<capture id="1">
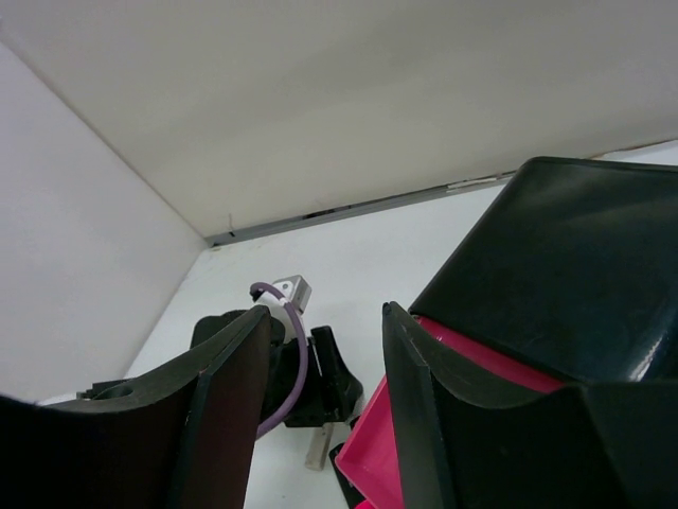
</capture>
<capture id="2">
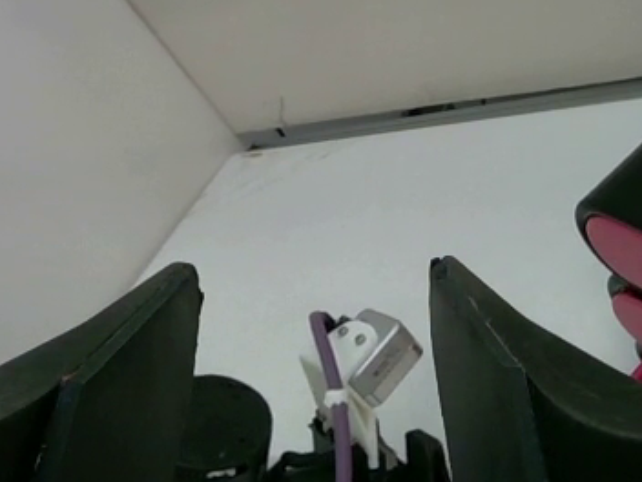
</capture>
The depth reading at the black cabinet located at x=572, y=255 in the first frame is 28.8 cm.
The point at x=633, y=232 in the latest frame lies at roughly 33.3 cm from the camera.
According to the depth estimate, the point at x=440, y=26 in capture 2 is 76.6 cm from the camera.
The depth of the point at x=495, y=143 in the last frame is 74.3 cm.
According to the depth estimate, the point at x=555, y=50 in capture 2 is 72.4 cm from the camera.
